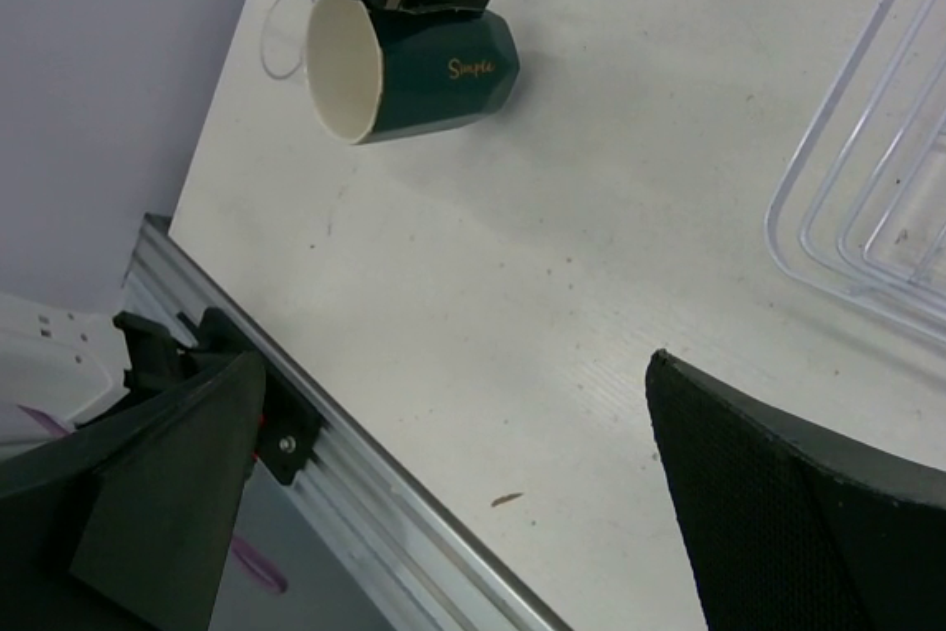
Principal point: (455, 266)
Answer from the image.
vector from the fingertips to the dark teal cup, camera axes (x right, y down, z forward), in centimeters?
-3.2, -11.5, 17.9
